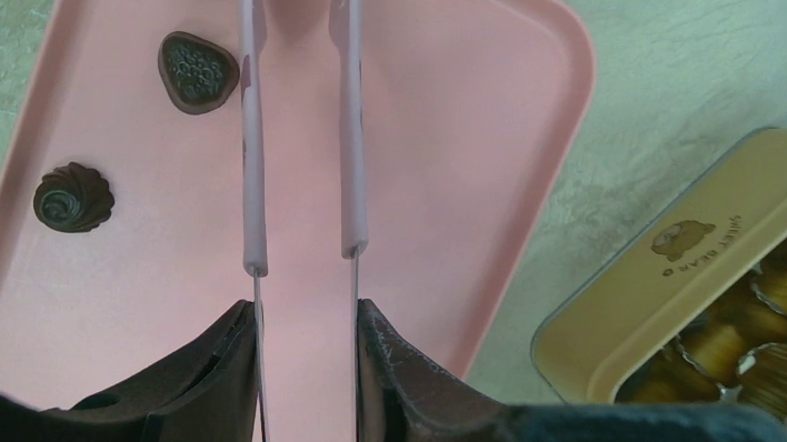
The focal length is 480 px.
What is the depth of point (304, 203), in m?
0.216
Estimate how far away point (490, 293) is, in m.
0.233
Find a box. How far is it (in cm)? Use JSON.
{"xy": [674, 330], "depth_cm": 19.3}
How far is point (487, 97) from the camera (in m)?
0.221
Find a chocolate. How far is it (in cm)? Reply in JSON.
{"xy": [71, 196], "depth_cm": 18.4}
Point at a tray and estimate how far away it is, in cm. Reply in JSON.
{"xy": [85, 302], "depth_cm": 20.9}
